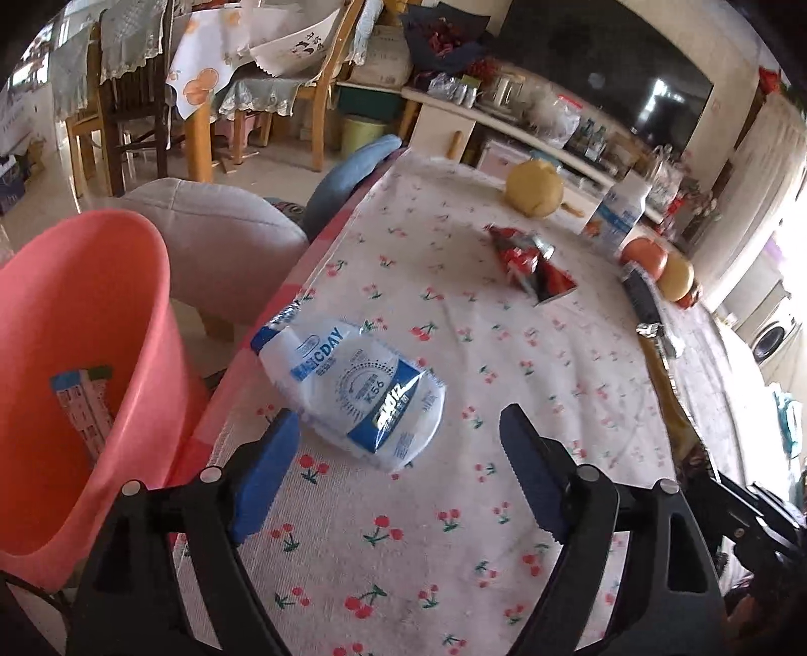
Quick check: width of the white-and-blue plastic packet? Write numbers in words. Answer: forty-nine millimetres
